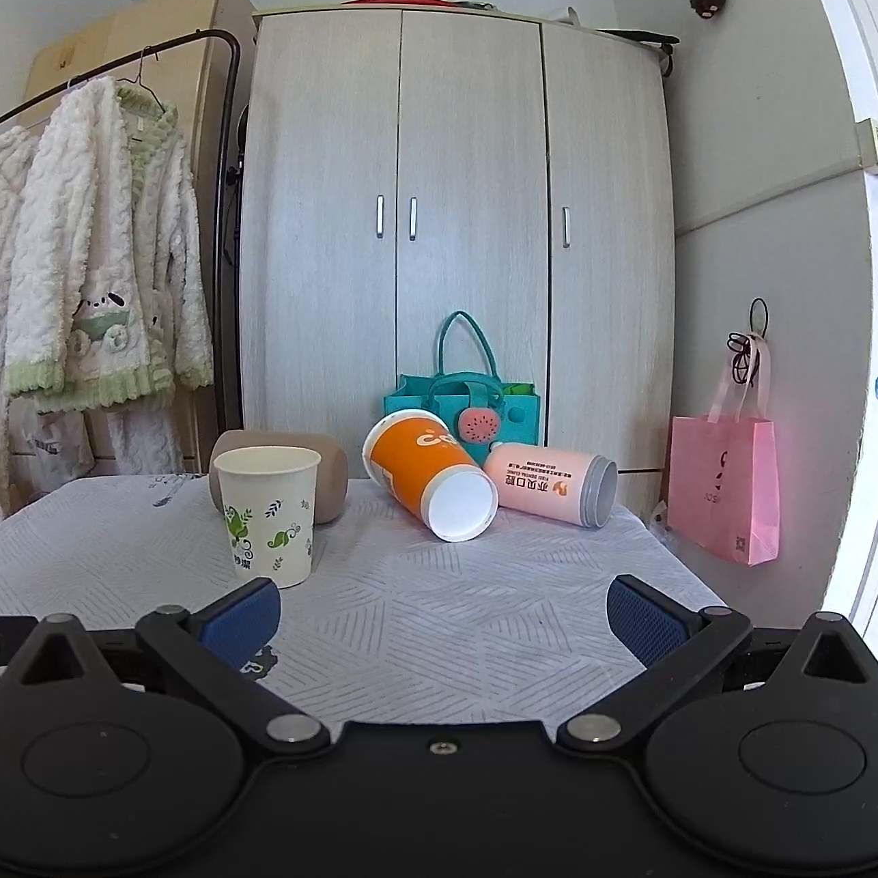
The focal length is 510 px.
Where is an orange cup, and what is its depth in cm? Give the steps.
Pixel: (410, 450)
Opposite edges: (404, 506), (459, 444)
Apparent size = √((459 − 404)² + (506 − 444)²) = 83 px
Real size ≈ 6.7 cm
Depth = focal length × real size ÷ apparent size = 510 × 6.7 ÷ 83 = 41.2 cm
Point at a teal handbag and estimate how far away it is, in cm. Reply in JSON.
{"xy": [483, 411], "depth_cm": 93.3}
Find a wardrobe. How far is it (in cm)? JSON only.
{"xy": [433, 161], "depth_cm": 100.4}
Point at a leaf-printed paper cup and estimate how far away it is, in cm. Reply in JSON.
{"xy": [266, 485], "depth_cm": 28.2}
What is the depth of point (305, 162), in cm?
96.5
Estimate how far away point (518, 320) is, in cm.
112.3
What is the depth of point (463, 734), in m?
0.055
